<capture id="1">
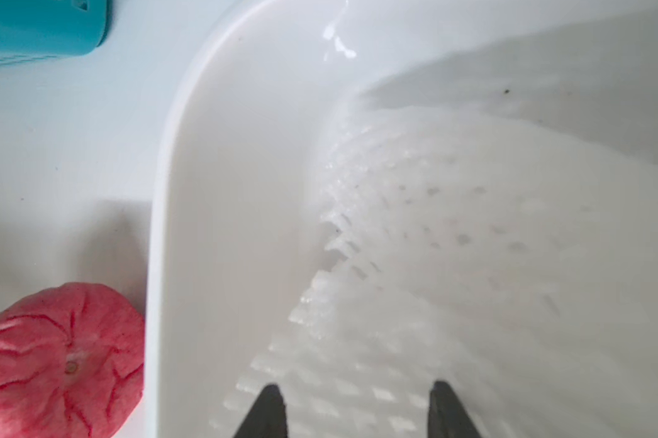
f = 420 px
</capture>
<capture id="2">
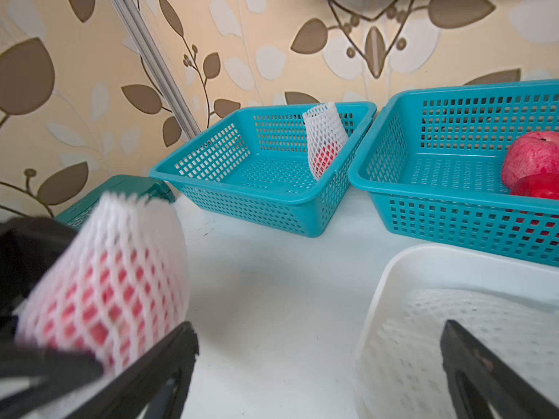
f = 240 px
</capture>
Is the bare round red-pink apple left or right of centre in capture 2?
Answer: right
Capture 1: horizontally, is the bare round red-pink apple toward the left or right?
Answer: left
